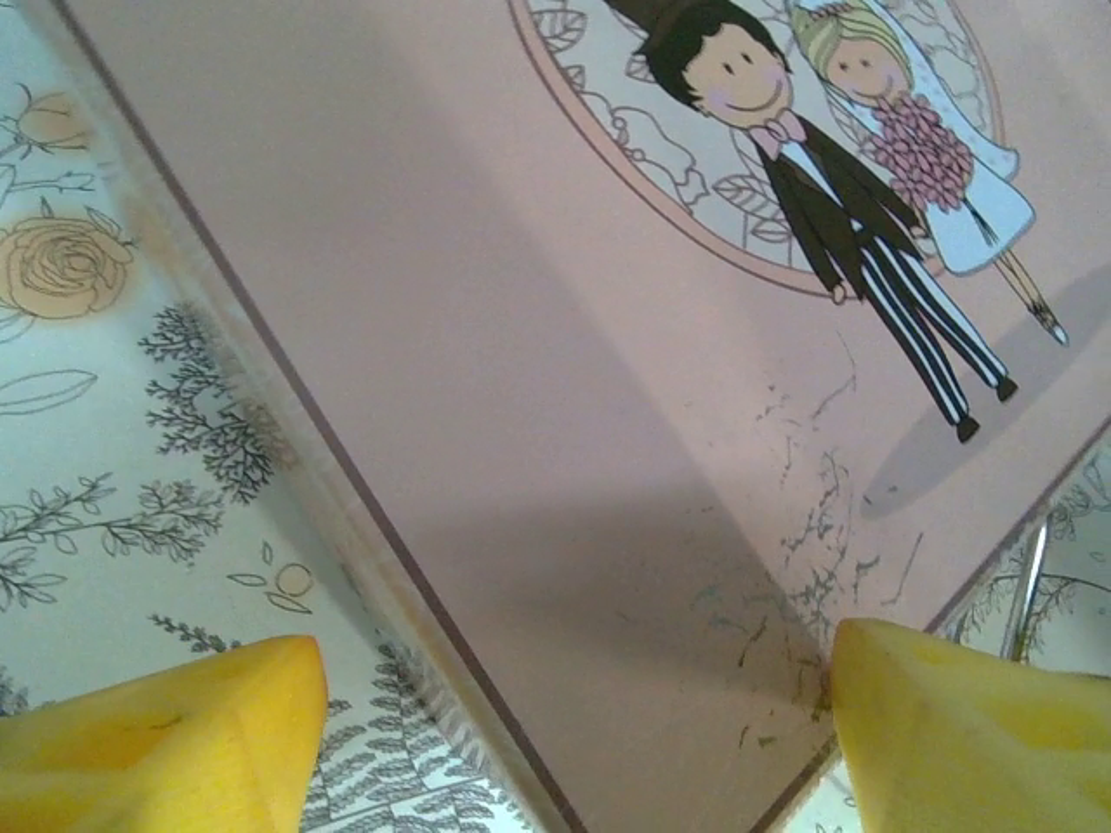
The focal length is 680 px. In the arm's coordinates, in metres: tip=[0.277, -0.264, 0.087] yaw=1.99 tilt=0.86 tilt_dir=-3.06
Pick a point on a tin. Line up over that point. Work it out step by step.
Tin: pixel (523, 384)
Where the gripper would land: (574, 665)
Gap right in the image ≈ -0.012 m
Gap up in the image ≈ 0.036 m
Image right, in the arm's axes = (cos(yaw), sin(yaw)) = (cos(1.99), sin(1.99)) = (-0.407, 0.913)
Image up, in the arm's axes = (-sin(yaw), cos(yaw)) = (-0.913, -0.407)
Move = gap right × image right + gap up × image up = -0.012 × (-0.407, 0.913) + 0.036 × (-0.913, -0.407) = (-0.028, -0.026) m
Target = tip + move = (0.277, -0.264) + (-0.028, -0.026) = (0.249, -0.290) m
Distance to move = √((-0.028)² + (-0.026)²) = 0.038 m
Lined up already (within 0.02 m)? 0.038 ≥ 0.02, so no
